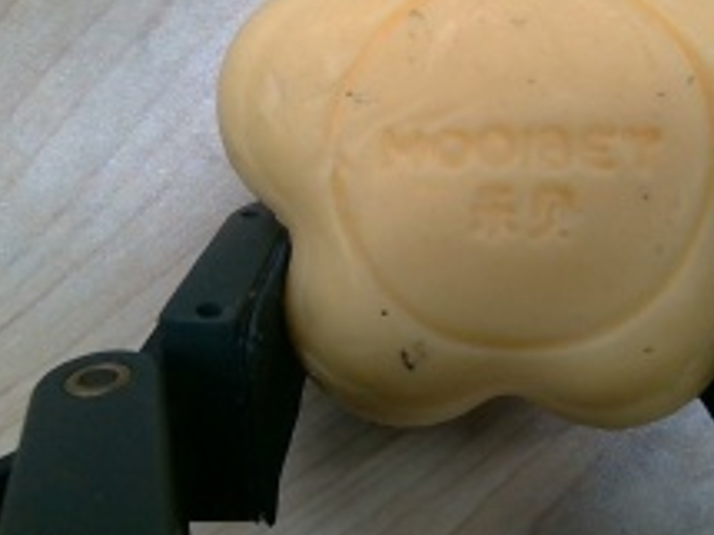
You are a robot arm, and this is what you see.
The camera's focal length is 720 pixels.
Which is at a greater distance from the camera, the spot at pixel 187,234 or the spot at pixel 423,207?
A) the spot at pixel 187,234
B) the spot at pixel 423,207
A)

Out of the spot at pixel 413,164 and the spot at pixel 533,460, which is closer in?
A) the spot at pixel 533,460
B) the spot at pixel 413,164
B)

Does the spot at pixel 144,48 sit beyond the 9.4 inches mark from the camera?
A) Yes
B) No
B)

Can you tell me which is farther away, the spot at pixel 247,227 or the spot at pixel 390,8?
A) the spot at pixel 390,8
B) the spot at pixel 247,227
B)

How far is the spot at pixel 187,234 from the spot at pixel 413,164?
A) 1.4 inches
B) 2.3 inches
B)

